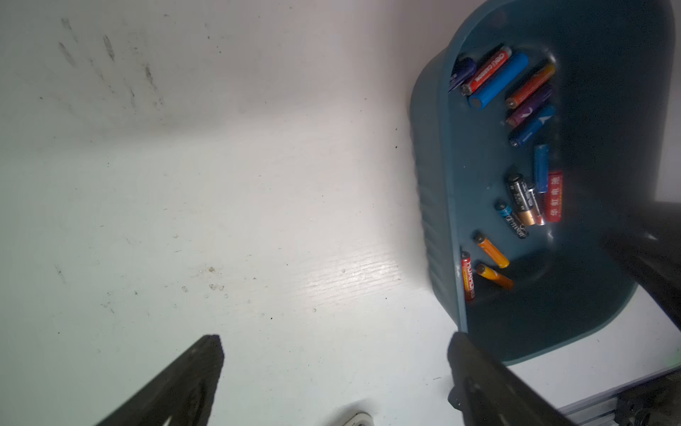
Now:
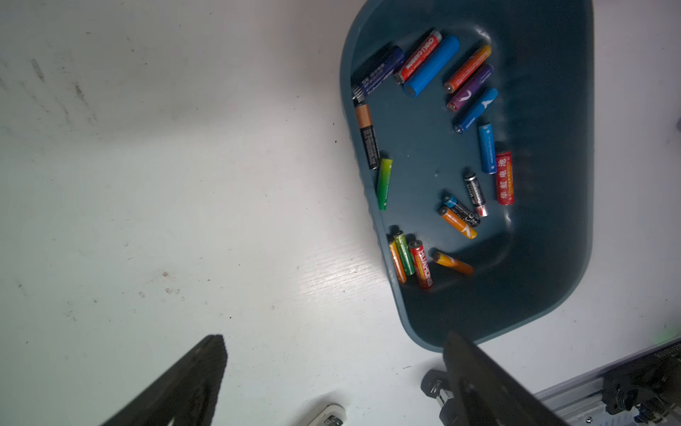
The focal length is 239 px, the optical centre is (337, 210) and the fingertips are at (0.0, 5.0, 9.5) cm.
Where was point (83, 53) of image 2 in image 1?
[158, 35]
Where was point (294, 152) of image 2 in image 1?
[355, 154]
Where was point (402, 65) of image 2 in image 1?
[471, 77]
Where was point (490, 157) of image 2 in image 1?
[541, 175]
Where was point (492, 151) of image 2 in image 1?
[545, 170]
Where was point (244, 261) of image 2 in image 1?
[292, 261]
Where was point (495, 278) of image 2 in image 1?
[535, 294]
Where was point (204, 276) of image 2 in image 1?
[250, 274]
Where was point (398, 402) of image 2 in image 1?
[424, 413]
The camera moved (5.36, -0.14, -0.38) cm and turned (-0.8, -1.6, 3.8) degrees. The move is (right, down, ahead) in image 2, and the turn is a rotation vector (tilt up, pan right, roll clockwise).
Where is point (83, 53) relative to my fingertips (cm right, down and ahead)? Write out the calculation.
In image 1: (158, 35)
Lens distortion: small
Without the rotation = (158, 35) rotated by (0.8, 1.6, -3.8) degrees = (155, 46)
Shift in x = 155 − 83 = 72 px
Pixels from centre = 155 − 337 = -182 px
Depth = (focal length × move right − pixels from centre × move ahead) ÷ shift = (239 × 5.36 − (-182) × (-0.38)) ÷ 72 = (1281.04 − 69.16) ÷ 72 = 1211.88 ÷ 72 = 16.8 cm
Right of the camera ≈ -18.0 cm
Down from the camera ≈ -10.4 cm
Offset = (right, down, depth) − fingertips = (-18.0, -10.4, 16.8) − (0.0, 5.0, 9.5) = (-18.0, -15.4, 7.3) cm
If I closed now, would that point be between the fingertips? no
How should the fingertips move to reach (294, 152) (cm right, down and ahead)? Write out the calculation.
In image 1: (355, 154)
Lens distortion: small
Without the rotation = (355, 154) rotated by (0.8, 1.6, -3.8) degrees = (358, 149)
Shift in x = 358 − 294 = 64 px
Pixels from centre = 358 − 337 = 21 px
Depth = (focal length × move right − pixels from centre × move ahead) ÷ shift = (239 × 5.36 − 21 × (-0.38)) ÷ 64 = (1281.04 − (-7.98)) ÷ 64 = 1289.02 ÷ 64 = 20.1 cm
Right of the camera ≈ -3.6 cm
Down from the camera ≈ -4.6 cm
Offset = (right, down, depth) − fingertips = (-3.6, -4.6, 20.1) − (0.0, 5.0, 9.5) = (-3.6, -9.6, 10.6) cm
If I closed now, would that point be between the fingertips? no
